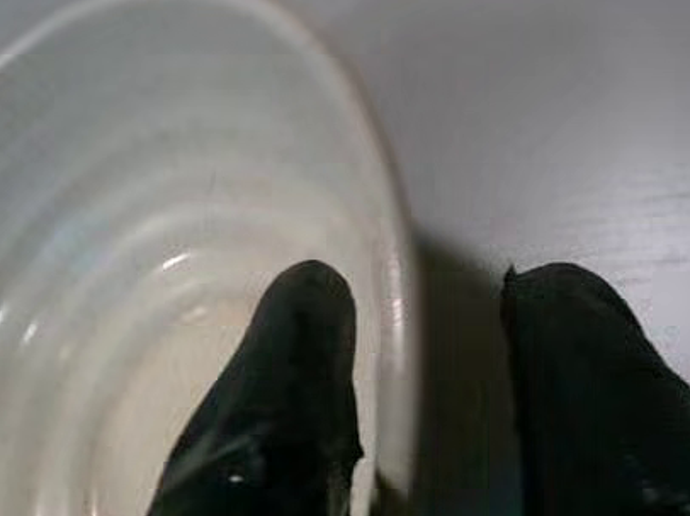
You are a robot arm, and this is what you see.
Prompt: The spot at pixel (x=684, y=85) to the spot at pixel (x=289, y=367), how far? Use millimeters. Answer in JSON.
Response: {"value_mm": 108}

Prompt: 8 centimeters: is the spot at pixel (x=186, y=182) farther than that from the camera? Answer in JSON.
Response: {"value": true}

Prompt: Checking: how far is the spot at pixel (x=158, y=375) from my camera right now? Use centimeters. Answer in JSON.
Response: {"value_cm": 16.7}

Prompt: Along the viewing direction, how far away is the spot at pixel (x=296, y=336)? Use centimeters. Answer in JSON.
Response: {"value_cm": 7.8}

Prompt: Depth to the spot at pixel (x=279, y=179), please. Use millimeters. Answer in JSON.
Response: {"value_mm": 148}

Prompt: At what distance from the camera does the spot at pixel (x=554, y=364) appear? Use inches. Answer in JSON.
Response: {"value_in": 2.9}

